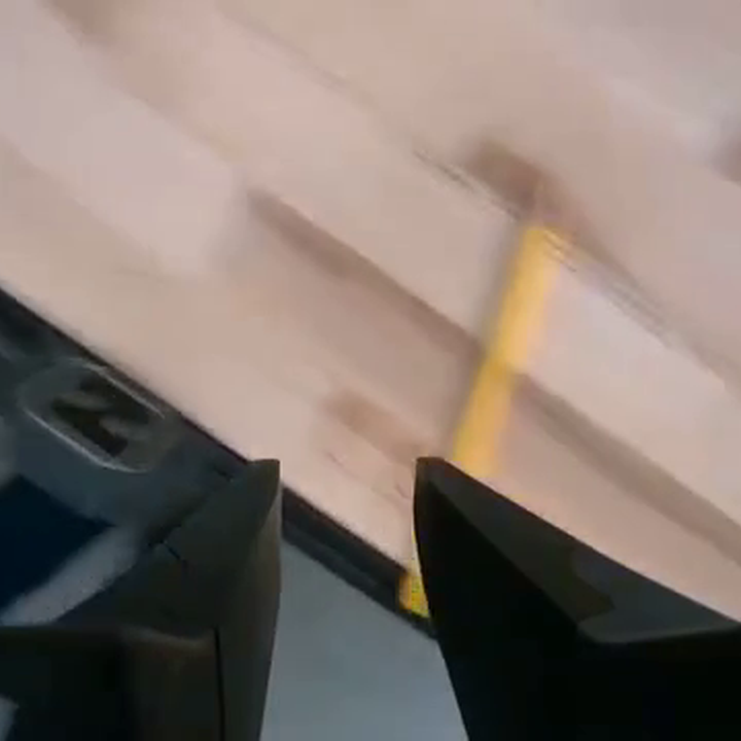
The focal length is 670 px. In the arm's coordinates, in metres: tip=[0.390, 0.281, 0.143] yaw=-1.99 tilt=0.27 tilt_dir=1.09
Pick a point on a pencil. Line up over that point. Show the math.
Pencil: at (497, 390)
Where the gripper would land: (430, 293)
Error right in the image ≈ 0.027 m
Error up in the image ≈ -0.035 m
Image right, in the arm's axes = (cos(yaw), sin(yaw)) = (cos(-1.99), sin(-1.99)) = (-0.407, -0.913)
Image up, in the arm's axes = (-sin(yaw), cos(yaw)) = (0.913, -0.407)
Move = error right · image right + error up · image up = 0.027 · (-0.407, -0.913) + (-0.035) · (0.913, -0.407) = (-0.043, -0.010) m
Goal = tip + move = (0.390, 0.281) + (-0.043, -0.010) = (0.347, 0.271) m
Distance to move = √((-0.043)² + (-0.010)²) = 0.044 m
Lined up before the move (within 0.02 m)? 0.044 ≥ 0.02, so no
